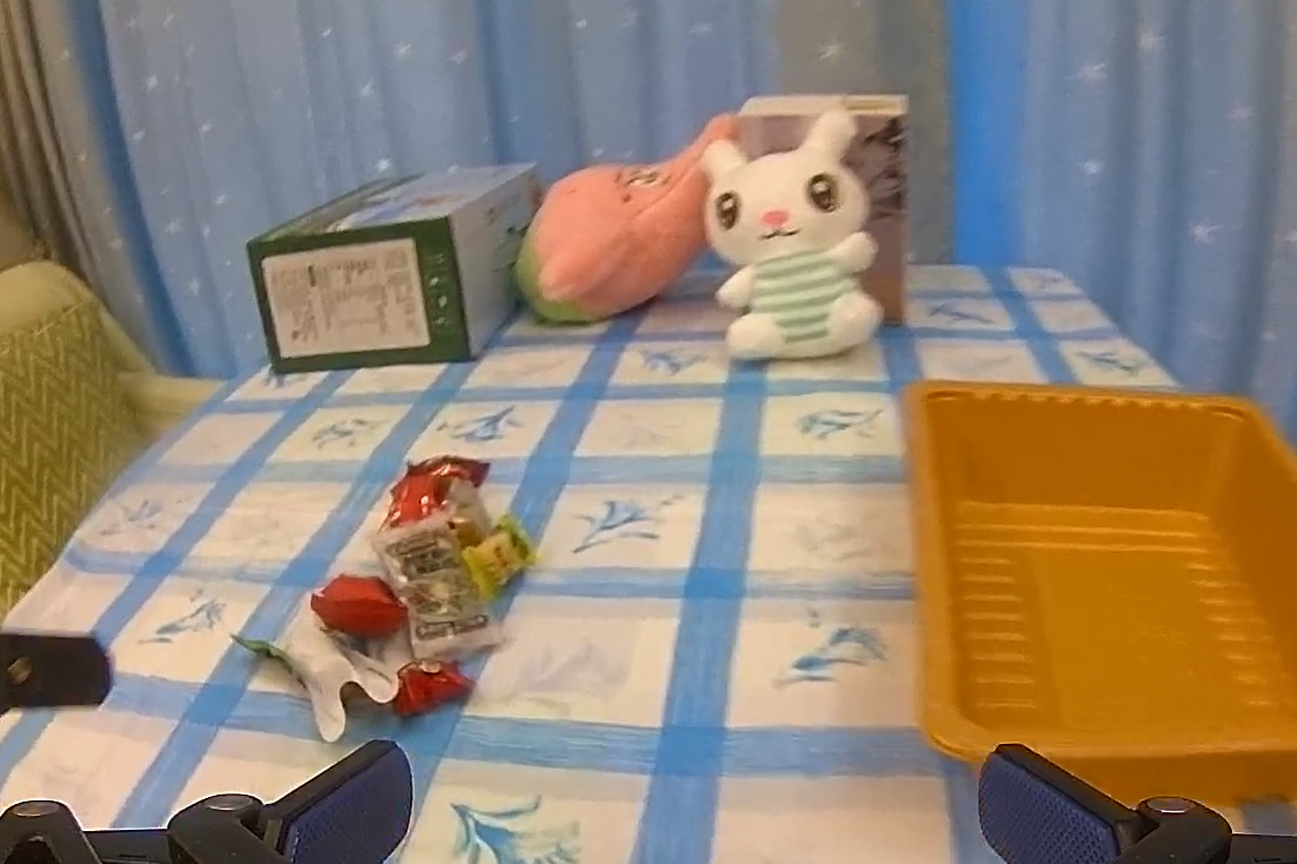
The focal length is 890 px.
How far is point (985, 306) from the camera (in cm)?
76.1
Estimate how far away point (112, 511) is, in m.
0.557
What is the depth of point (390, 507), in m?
0.492
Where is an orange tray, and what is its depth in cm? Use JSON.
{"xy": [1144, 595], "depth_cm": 41.5}
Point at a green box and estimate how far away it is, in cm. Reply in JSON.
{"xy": [399, 270], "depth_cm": 68.4}
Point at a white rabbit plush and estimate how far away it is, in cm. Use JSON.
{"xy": [785, 217], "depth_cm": 61.8}
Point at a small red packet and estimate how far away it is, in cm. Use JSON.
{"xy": [359, 605], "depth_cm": 40.5}
